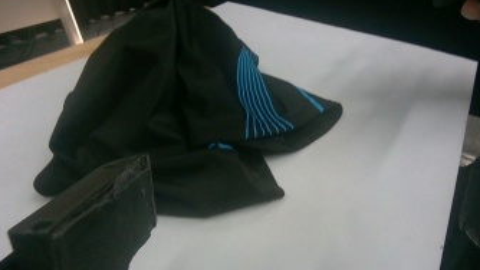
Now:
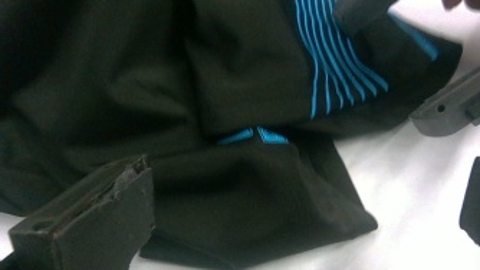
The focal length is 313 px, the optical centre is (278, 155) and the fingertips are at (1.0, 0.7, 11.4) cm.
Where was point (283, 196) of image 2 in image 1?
[230, 174]
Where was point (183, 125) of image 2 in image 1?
[179, 143]
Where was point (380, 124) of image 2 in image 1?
[291, 147]
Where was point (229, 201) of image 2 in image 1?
[202, 178]
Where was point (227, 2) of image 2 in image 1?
[201, 85]
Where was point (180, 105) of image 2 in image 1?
[177, 134]
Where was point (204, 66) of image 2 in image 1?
[190, 114]
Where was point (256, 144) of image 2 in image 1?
[216, 149]
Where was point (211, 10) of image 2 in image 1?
[194, 89]
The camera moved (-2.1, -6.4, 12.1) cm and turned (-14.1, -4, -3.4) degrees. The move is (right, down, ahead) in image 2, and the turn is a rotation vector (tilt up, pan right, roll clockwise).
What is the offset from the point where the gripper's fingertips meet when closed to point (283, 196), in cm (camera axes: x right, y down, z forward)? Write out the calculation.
In image 1: (230, 174)
Lens distortion: small
Corrected for the turn = (230, 174) rotated by (14.1, 4, 3.4) degrees = (253, 94)
Shift in y = 94 − 196 = -102 px
Pixels from centre = 94 − 155 = -61 px
Depth = (focal length × move down − pixels from centre × move ahead) / shift = (313 × (-6.4) − (-61) × 12.1) / (-102) = (-2003.2 − (-738.1)) / (-102) = -1265.1 / (-102) = 12.4 cm
Right of the camera = (x − centre x) × depth / focal length = (283 − 278) × 12.4 / 313 = 0.2 cm
Down from the camera = (y − centre y) × depth / focal length = (196 − 155) × 12.4 / 313 = 1.6 cm
From the fingertips = (right, down, depth) − fingertips = (0.2, 1.6, 12.4) − (1.0, 0.7, 11.4) = (-0.8, 0.9, 1.0) cm
Between the fingers? maybe
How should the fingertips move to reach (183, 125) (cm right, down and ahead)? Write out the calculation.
In image 1: (179, 143)
Lens distortion: small
Corrected for the turn = (179, 143) rotated by (14.1, 4, 3.4) degrees = (202, 59)
Shift in y = 59 − 125 = -66 px
Pixels from centre = 59 − 155 = -96 px
Depth = (focal length × move down − pixels from centre × move ahead) / shift = (313 × (-6.4) − (-96) × 12.1) / (-66) = (-2003.2 − (-1161.6)) / (-66) = -841.6 / (-66) = 12.8 cm
Right of the camera = (x − centre x) × depth / focal length = (183 − 278) × 12.8 / 313 = -3.9 cm
Down from the camera = (y − centre y) × depth / focal length = (125 − 155) × 12.8 / 313 = -1.2 cm
From the fingertips = (right, down, depth) − fingertips = (-3.9, -1.2, 12.8) − (1.0, 0.7, 11.4) = (-4.9, -1.9, 1.4) cm
Between the fingers? no
